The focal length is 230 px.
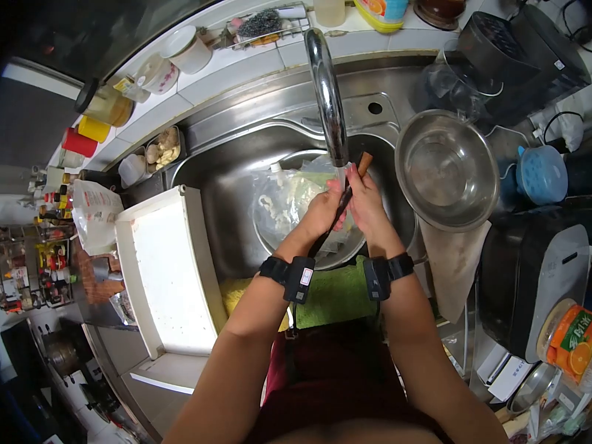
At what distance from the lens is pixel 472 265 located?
1.316 feet

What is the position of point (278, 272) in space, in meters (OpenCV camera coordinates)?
(-0.028, 0.079, 0.349)

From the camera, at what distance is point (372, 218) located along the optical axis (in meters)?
0.370

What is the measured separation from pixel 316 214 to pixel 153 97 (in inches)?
20.05

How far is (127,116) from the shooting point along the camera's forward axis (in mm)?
445

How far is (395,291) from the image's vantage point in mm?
328

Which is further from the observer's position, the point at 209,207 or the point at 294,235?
the point at 209,207

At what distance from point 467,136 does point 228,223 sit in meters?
0.735

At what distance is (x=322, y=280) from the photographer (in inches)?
18.97

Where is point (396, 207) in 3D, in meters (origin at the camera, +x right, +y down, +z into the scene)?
(0.272, -0.040, 0.578)

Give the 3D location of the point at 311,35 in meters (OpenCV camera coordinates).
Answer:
(0.011, -0.193, 0.177)

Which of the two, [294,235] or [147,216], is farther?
[147,216]

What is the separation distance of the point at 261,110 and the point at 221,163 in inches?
9.14

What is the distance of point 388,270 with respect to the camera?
339mm

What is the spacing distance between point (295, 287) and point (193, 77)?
0.494m

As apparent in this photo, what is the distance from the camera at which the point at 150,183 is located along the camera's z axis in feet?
1.921

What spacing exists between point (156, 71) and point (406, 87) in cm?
64.2

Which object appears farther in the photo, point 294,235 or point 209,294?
point 209,294

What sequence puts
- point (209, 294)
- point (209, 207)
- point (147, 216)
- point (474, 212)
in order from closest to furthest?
point (474, 212)
point (209, 294)
point (147, 216)
point (209, 207)

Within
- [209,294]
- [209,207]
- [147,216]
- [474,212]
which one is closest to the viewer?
[474,212]

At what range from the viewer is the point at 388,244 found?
1.148 ft

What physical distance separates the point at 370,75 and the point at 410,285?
0.587 metres

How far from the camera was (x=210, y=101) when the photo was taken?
486mm
